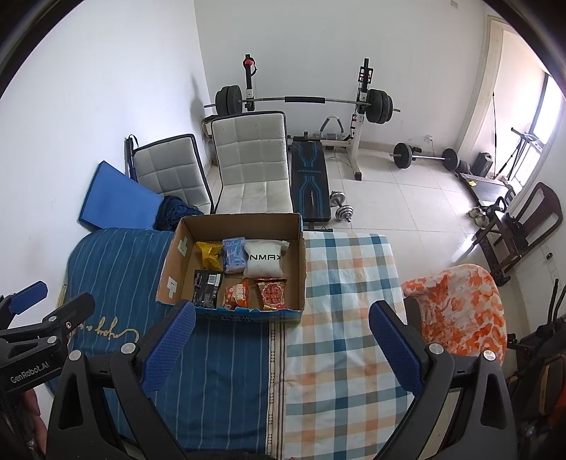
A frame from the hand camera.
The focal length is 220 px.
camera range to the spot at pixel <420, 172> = 2.0 m
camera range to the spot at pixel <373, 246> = 0.6 m
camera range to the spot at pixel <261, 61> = 1.4 m
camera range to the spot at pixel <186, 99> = 1.4 m
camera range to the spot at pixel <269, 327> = 0.5 m
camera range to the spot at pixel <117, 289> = 0.5 m
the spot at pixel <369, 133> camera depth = 2.0 m
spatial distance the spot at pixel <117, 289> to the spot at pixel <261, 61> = 2.0 m
